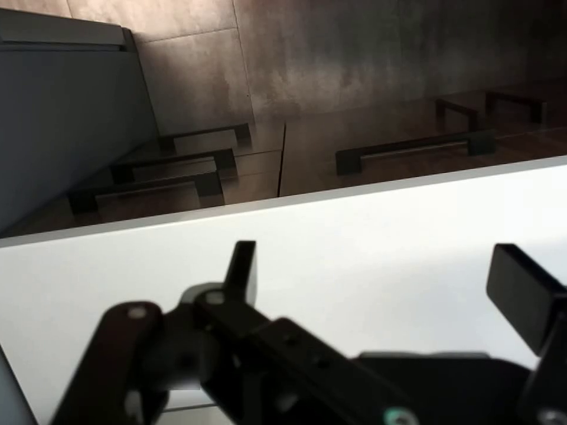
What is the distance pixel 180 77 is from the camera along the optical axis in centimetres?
128.8

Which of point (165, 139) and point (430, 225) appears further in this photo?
point (165, 139)

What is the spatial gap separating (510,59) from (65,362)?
1334mm

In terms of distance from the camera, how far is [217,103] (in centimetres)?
131.4

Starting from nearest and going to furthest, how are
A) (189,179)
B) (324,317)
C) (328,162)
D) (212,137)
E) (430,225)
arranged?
1. (430,225)
2. (324,317)
3. (189,179)
4. (328,162)
5. (212,137)

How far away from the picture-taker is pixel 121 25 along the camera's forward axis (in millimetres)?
1242

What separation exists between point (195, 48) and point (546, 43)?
1010 millimetres

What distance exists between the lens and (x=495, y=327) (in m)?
0.549

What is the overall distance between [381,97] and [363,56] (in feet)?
0.428

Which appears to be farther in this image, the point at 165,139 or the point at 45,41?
the point at 165,139

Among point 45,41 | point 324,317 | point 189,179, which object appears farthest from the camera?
point 45,41

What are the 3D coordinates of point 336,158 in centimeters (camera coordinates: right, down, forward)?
(7.6, -7.6, 61.1)

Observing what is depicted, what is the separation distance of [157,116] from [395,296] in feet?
3.371

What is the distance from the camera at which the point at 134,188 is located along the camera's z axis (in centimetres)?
66.8

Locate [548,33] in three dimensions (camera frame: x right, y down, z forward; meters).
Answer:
(0.759, -0.513, 1.230)

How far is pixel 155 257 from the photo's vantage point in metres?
0.534

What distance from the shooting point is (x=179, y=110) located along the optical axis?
4.339ft

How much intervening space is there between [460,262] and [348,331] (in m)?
0.166

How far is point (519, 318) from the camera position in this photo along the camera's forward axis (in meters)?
0.139

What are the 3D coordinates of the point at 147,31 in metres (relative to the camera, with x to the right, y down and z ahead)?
(-0.388, -0.517, 1.246)

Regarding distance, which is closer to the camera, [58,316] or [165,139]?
[58,316]

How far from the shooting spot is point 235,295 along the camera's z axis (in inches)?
4.84

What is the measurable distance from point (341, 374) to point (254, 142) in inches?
36.03
